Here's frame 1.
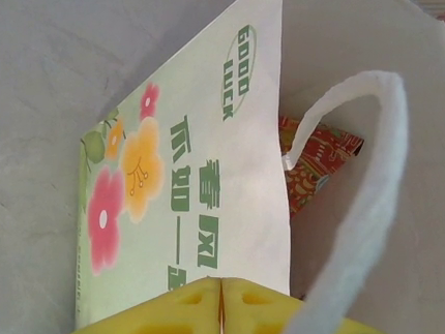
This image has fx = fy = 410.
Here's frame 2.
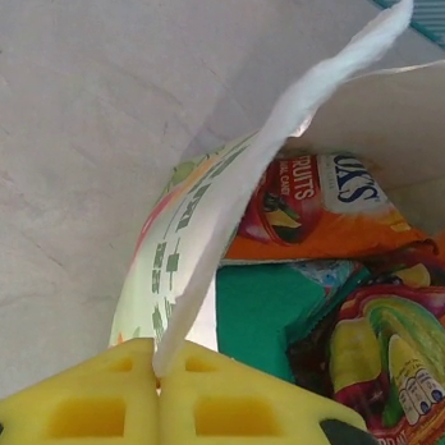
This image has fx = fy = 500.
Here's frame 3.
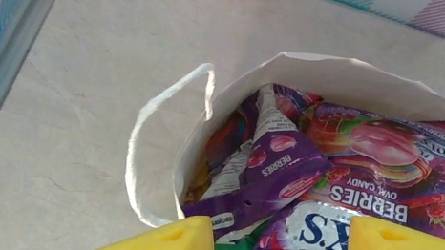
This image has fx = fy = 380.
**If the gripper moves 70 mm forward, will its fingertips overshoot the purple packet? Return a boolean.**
false

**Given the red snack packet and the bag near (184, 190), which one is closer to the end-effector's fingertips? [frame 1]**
bag

